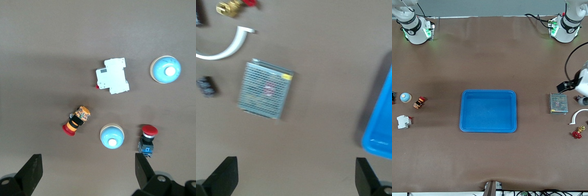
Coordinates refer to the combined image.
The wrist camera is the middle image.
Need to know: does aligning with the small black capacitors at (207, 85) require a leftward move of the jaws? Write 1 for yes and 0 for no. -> 1
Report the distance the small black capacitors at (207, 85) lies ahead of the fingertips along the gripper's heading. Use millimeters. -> 308 mm
